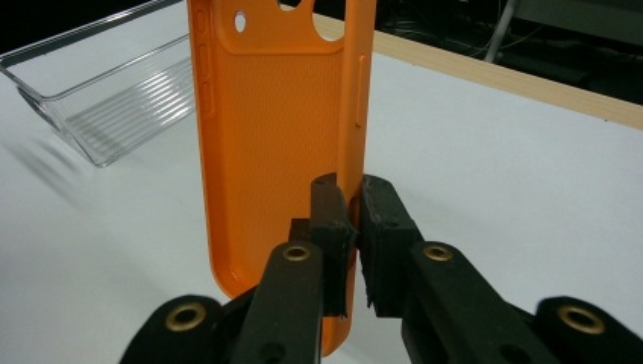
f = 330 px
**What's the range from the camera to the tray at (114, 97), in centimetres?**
I'd estimate 27.5 centimetres.

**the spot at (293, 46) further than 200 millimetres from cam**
no

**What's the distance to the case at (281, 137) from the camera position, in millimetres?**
111 millimetres.

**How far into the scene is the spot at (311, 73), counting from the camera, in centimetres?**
The depth is 9.5 centimetres.

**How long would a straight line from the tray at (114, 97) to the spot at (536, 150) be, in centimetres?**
~37.0 centimetres

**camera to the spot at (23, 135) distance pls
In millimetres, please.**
I'd say 316 millimetres.

